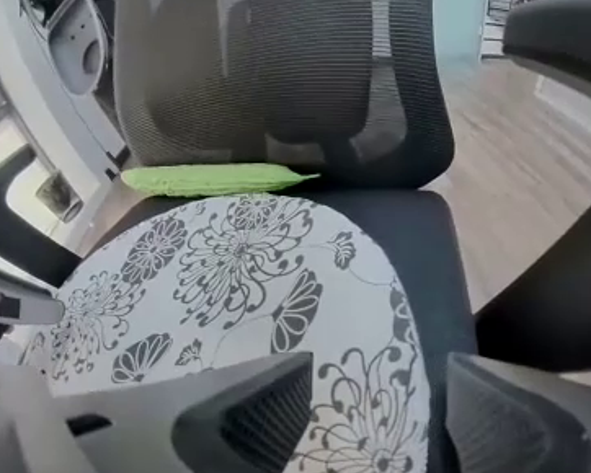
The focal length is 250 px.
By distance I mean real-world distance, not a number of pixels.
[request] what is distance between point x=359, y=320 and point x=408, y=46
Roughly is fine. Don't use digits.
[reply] twenty-five centimetres
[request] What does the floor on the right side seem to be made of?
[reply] Wood or wood-look planks
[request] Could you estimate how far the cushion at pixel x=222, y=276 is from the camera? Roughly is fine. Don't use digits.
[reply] twenty-three centimetres
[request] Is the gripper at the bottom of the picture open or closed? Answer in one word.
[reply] Open
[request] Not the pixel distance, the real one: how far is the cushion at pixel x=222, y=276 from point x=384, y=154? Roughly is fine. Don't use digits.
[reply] twenty-one centimetres
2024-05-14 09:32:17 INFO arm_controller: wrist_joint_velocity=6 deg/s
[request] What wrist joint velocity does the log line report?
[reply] The log reports a wrist joint velocity of 6 deg/s.
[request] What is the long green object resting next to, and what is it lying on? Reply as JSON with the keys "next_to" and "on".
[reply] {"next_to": "the chair's backrest", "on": "the chair's seat"}
